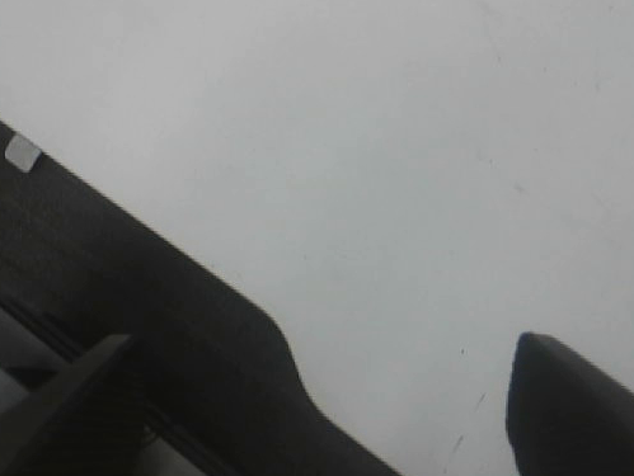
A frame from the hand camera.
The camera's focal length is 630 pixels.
### What distance is there between the surface at column 395, row 199 and the surface at column 347, row 373?
4.0 in

### Looking at this photo, what's the depth of the surface at column 151, row 222?
14.4 in

### At what distance from the camera does the surface at column 395, row 199 appear?
14.2 in

### Of the two, the surface at column 189, row 399 and the surface at column 517, row 310, which one is farther back?
the surface at column 189, row 399

### Taking 7.2 in as the threshold, is the surface at column 347, row 373 beyond it from the camera?
yes

### Length of the straight line joining the surface at column 88, row 70 and the surface at column 151, row 222?
4.2 in

### I'm wondering how far the surface at column 189, row 399 is from the surface at column 517, row 310.
24.9 in

### How far is the surface at column 47, row 356 from where the picture was taken?
29.9 in

